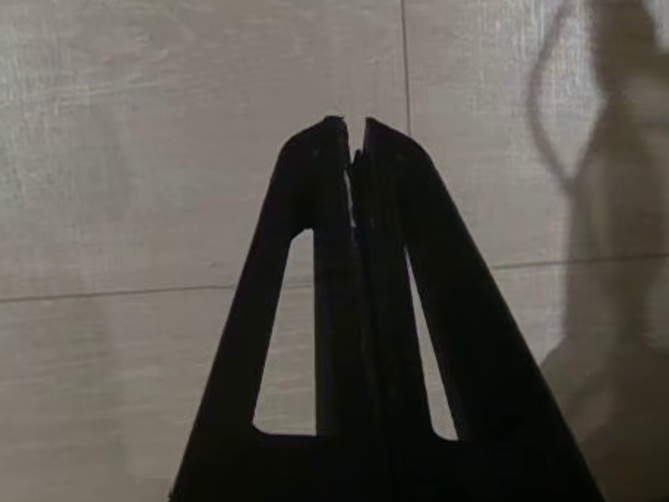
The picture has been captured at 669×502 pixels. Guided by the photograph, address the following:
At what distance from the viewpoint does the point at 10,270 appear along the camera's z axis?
0.527 m

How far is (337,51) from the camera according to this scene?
1.665ft

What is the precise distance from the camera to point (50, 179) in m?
0.516

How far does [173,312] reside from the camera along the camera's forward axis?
53.7 cm

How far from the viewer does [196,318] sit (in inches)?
21.21

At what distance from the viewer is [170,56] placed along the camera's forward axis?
0.504 m

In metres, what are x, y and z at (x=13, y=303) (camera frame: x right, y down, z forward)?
(-0.182, 0.029, 0.531)

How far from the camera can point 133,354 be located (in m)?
0.541

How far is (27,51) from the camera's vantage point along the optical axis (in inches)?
19.68

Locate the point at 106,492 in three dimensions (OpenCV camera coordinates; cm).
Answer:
(-13.4, 14.1, 55.9)

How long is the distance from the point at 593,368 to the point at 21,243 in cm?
33.1

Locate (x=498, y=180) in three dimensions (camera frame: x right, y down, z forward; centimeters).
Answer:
(8.9, -4.0, 52.8)

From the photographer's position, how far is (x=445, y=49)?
1.673ft
